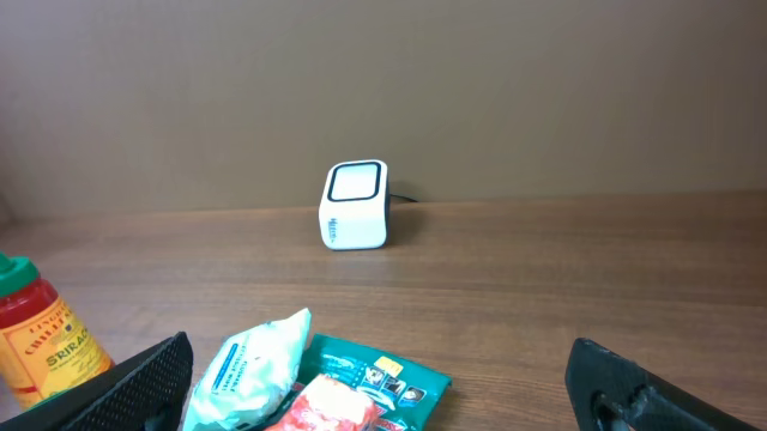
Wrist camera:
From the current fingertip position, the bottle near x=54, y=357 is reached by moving 228mm to the left, 132mm down and 129mm forward.
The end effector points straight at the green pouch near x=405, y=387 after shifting 18mm to the right and 167mm down.
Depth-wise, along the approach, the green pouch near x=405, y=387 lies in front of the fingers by 138mm.
